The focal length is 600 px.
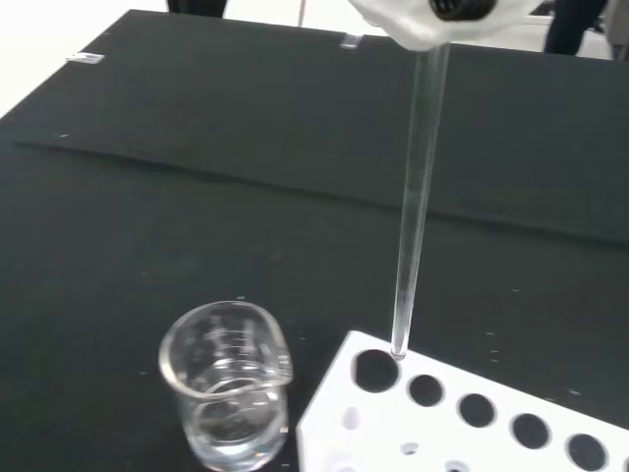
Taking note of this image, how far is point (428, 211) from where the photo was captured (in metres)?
0.57

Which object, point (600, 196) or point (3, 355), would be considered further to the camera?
point (600, 196)

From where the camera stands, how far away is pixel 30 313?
1.627 feet

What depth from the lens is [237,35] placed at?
83.1 cm

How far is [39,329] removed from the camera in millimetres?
483

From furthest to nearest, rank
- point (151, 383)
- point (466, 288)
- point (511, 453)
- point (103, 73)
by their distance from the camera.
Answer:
point (103, 73), point (466, 288), point (151, 383), point (511, 453)

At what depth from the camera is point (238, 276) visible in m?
0.52

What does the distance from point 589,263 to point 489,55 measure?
0.36 m

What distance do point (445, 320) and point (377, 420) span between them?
17.4 cm

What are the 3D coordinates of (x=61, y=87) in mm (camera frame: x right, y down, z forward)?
(-314, -185, 745)

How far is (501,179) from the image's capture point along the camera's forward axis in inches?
23.65

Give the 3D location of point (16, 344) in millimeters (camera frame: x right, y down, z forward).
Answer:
(-235, 84, 474)

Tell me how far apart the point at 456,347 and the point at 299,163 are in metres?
0.26

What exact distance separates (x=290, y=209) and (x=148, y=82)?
0.987 ft

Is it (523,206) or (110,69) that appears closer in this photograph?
(523,206)

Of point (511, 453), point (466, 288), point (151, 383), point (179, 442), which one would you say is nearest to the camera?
point (511, 453)

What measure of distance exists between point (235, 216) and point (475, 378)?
30.3 centimetres

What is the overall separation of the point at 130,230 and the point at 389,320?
256 millimetres

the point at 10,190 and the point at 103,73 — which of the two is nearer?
the point at 10,190

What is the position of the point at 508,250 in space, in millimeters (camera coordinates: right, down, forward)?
(169, 12, 533)

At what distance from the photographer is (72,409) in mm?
433

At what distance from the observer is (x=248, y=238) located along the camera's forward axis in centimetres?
55.1

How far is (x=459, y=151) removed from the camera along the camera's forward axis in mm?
633
